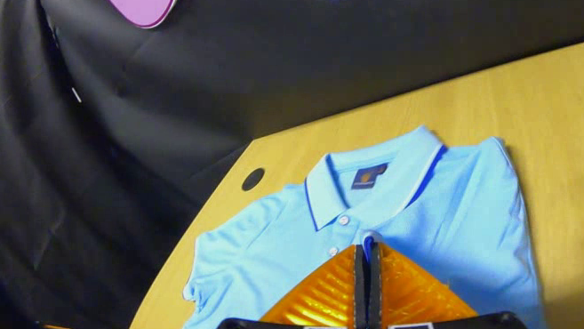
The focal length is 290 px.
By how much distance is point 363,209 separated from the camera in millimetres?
262

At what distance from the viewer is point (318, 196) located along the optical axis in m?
0.321

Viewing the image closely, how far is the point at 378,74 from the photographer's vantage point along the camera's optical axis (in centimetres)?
34.5

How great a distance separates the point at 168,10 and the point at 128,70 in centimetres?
23.3

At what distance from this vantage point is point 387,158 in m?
0.289

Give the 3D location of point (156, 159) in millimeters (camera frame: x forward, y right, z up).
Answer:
(678, -355, 0)

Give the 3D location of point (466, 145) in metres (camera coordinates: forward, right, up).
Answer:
(0.222, 0.156, 0.016)

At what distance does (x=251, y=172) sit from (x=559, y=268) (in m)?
0.469

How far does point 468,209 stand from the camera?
173 mm

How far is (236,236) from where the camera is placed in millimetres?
393

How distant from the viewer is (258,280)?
0.293 m

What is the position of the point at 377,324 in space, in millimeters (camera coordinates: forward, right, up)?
(80, 23, -63)

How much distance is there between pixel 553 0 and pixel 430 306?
34.0cm

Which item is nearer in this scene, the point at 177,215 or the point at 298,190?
the point at 298,190

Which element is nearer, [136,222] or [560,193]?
[560,193]

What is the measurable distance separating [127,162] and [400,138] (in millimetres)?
675

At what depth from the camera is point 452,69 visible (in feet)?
0.949

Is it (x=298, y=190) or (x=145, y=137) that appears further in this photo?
(x=145, y=137)

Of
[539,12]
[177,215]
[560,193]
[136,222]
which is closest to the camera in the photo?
[560,193]

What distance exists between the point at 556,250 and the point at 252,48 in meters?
0.438

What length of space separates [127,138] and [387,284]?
689 mm

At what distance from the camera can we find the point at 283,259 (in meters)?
0.295

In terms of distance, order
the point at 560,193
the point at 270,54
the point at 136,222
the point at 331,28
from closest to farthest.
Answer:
the point at 560,193 → the point at 331,28 → the point at 270,54 → the point at 136,222
